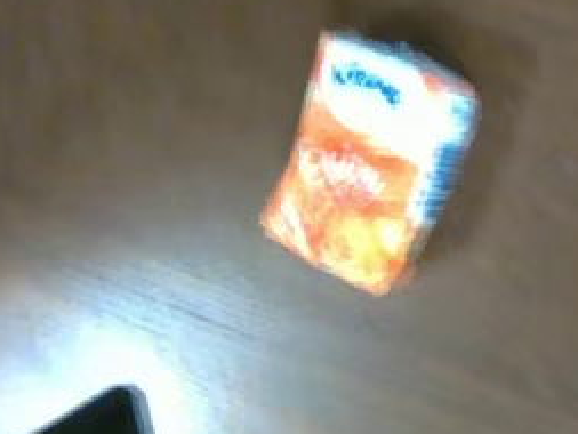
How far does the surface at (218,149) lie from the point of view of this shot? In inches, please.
12.0 inches.
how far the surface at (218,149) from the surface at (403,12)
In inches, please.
3.7 inches.
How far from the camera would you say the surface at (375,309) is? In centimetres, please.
27.5 centimetres.
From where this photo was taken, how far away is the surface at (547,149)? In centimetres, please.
23.4 centimetres.
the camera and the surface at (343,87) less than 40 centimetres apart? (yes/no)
Yes.
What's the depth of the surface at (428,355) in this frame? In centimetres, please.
26.6 centimetres.
